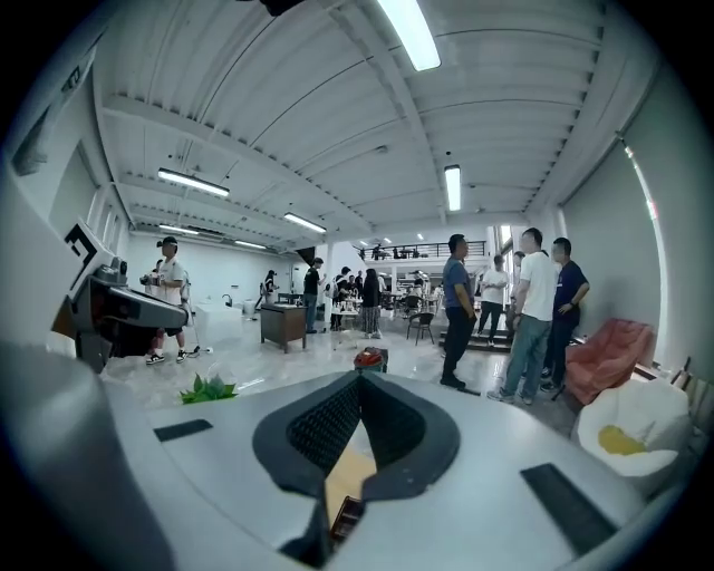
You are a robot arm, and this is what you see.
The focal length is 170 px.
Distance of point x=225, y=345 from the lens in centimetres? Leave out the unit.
252
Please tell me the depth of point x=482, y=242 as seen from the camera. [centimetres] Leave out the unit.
500
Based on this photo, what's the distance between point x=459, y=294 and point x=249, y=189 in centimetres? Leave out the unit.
382
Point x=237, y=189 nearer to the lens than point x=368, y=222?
Yes
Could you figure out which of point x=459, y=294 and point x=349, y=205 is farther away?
point x=349, y=205
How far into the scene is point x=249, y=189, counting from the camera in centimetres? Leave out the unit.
259
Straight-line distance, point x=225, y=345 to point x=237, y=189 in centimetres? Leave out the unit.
294
